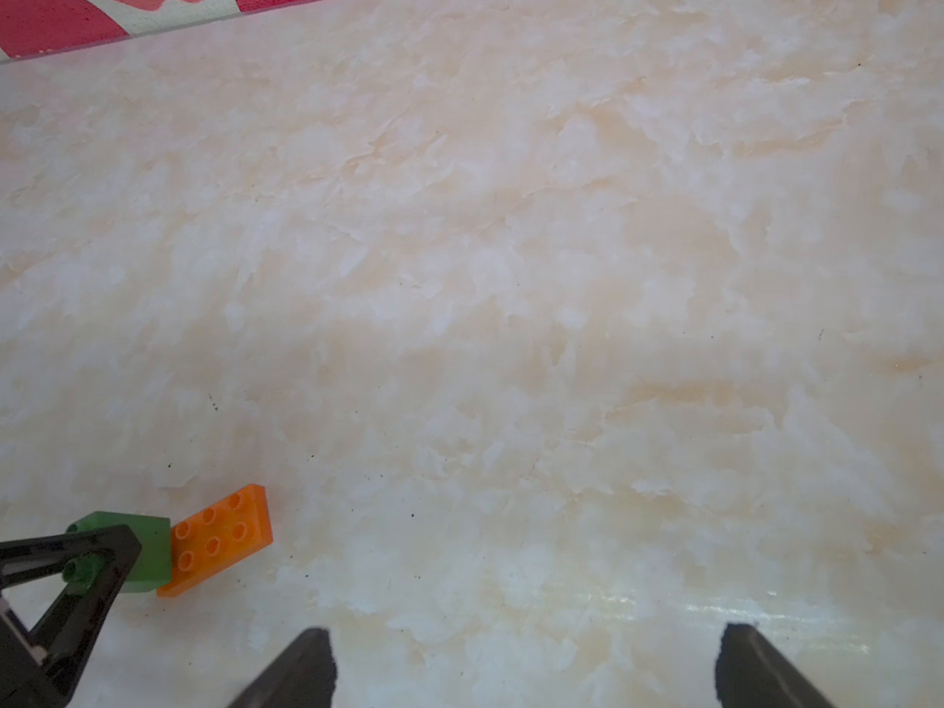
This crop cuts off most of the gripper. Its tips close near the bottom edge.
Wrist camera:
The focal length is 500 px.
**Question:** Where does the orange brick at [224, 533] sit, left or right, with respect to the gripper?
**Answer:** Left, no doubt.

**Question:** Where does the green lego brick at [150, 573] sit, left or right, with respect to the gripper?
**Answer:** Left, no doubt.

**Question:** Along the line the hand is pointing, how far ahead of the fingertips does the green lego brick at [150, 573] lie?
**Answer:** I'd say 0.115 m.

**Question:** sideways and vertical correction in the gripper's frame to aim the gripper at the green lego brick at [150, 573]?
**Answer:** Move the gripper 0.186 m left and 0.104 m down.

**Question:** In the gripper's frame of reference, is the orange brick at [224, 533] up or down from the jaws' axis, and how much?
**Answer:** The TCP, moving up or down in the tool frame to center on the orange brick at [224, 533], needs to go 0.100 m down.

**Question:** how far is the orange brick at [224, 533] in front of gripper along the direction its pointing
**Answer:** The orange brick at [224, 533] is 0.137 m ahead.

